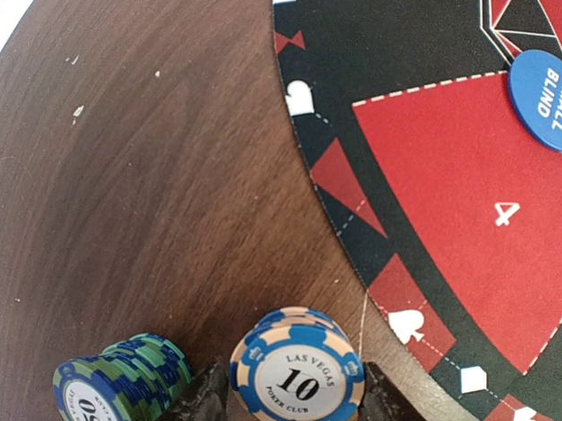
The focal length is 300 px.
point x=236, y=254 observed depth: 4.6 in
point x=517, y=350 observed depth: 3.5 in
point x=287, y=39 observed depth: 4.6 in
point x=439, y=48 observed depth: 4.1 in
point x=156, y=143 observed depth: 5.0 in
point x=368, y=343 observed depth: 4.1 in
